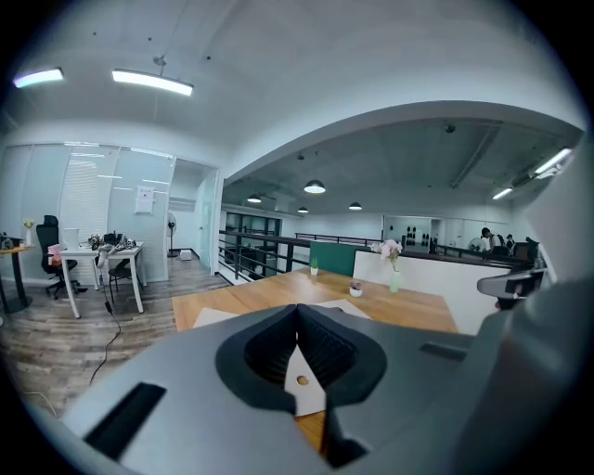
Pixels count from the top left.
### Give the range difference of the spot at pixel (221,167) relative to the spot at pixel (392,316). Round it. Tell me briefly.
The gap is 2.2 metres.

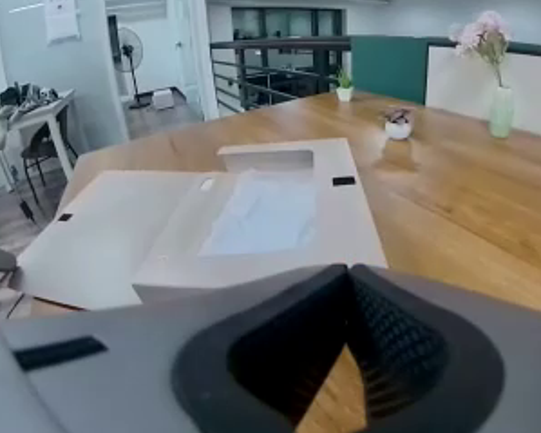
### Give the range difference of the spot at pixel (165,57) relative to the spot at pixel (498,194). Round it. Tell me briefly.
The gap is 4.5 metres.

